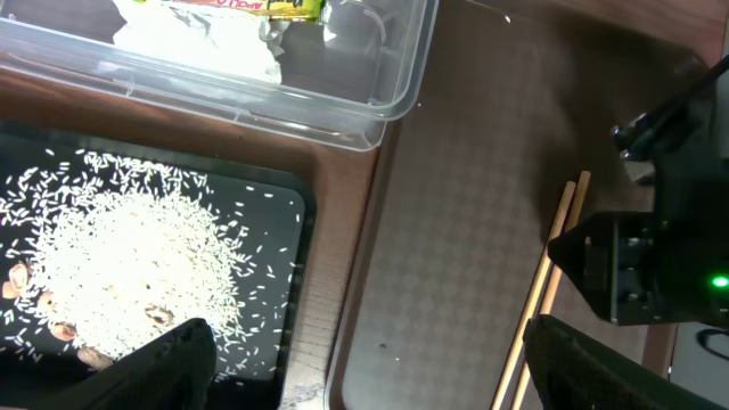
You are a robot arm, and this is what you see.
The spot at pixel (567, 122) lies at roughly 34.1 centimeters from the camera.
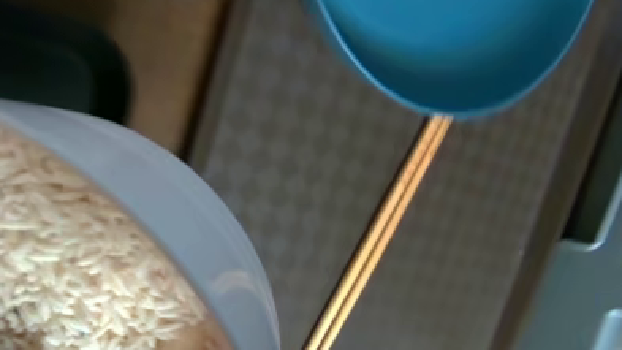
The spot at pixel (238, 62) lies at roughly 26.4 centimeters from the camera.
